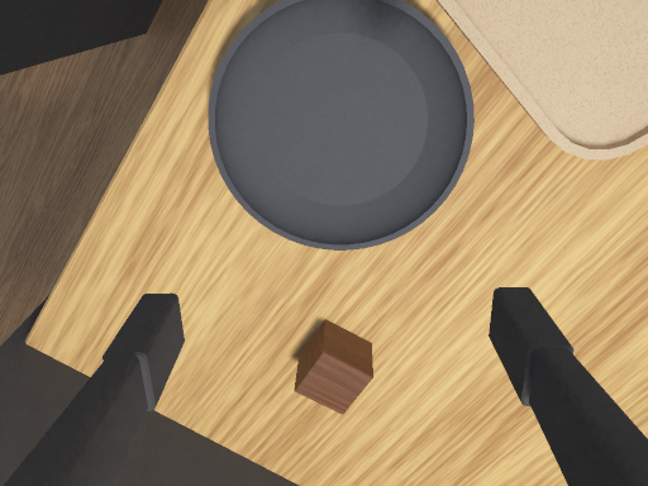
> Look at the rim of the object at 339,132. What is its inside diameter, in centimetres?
14
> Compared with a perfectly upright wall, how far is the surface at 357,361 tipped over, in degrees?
1
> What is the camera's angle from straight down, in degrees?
26
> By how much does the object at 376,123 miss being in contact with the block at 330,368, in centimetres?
6
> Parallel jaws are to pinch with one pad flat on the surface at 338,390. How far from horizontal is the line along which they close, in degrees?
90
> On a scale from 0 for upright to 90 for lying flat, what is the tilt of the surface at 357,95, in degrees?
90
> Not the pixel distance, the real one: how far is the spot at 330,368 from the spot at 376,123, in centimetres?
15
